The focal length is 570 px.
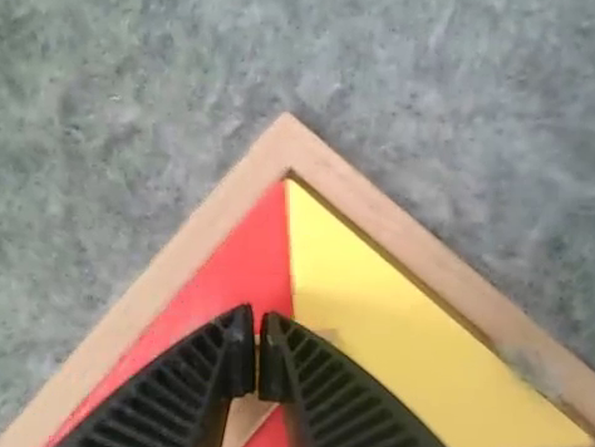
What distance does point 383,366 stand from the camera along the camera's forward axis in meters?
0.136

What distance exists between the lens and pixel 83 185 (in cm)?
14.2

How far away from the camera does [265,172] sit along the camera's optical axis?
138 millimetres

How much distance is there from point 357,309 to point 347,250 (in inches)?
0.56

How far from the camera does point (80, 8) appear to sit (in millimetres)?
141

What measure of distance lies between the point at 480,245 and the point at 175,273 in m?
0.076

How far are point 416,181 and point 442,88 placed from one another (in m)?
0.024

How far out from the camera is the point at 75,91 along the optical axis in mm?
142

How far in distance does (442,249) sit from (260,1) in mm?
75

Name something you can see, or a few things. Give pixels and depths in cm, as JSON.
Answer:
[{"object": "square wooden tray", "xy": [286, 141], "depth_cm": 13.7}]

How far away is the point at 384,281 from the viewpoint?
0.445 feet

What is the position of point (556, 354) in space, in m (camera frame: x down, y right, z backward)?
(0.031, 0.061, -0.137)

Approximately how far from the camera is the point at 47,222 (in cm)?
14.2

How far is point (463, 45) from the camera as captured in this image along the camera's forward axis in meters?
0.142

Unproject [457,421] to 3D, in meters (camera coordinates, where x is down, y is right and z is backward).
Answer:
(0.047, 0.038, -0.136)
